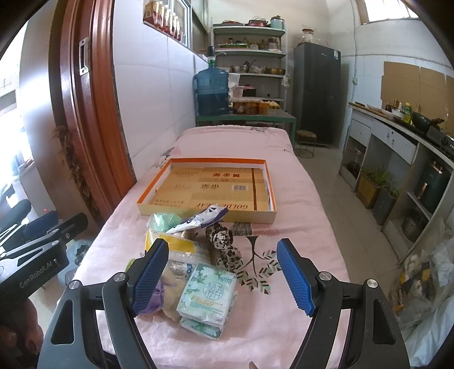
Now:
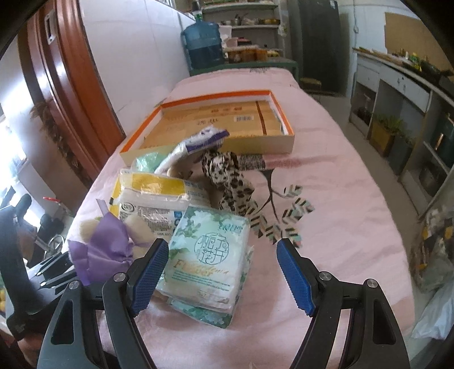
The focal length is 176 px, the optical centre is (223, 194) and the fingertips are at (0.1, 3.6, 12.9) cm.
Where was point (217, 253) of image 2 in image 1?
[216, 293]
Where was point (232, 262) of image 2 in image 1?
[225, 299]
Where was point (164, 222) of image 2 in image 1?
[180, 270]
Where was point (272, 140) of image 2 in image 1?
[260, 215]
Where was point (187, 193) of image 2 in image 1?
[195, 251]
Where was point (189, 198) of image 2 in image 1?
[197, 255]
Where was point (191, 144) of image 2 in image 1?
[204, 222]
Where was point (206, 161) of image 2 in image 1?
[211, 231]
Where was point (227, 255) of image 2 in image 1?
[222, 295]
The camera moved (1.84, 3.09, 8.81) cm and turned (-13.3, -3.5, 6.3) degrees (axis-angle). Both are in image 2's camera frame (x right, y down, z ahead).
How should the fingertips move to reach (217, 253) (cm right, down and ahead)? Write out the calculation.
In image 1: (216, 293)
Lens distortion: large, but it mostly cancels out here
Without the rotation = (216, 293) rotated by (13.3, 3.5, -6.3) degrees = (235, 244)
Shift in x = 235 − 217 = 18 px
Pixels from centre = 235 − 223 = 12 px
Depth = (focal length × move right − pixels from centre × move ahead) / shift = (176 × 1.84 − 12 × 8.81) / 18 = (323.84 − 105.72) / 18 = 218.12 / 18 = 12.1 cm
Right of the camera ≈ -0.5 cm
Down from the camera ≈ 4.2 cm
From the fingertips = (right, down, depth) − fingertips = (-0.5, 4.2, 12.1) − (0.1, 3.6, 12.9) = (-0.6, 0.6, -0.8) cm
Between the fingers? yes
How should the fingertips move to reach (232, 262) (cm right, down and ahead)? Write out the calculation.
In image 1: (225, 299)
Lens distortion: too large to triangulate
Depth by eye ≈ 11.0 cm
Right of the camera ≈ 0.6 cm
Down from the camera ≈ 4.5 cm
From the fingertips = (right, down, depth) − fingertips = (0.6, 4.5, 11.0) − (0.1, 3.6, 12.9) = (0.5, 0.9, -1.9) cm
Between the fingers? yes
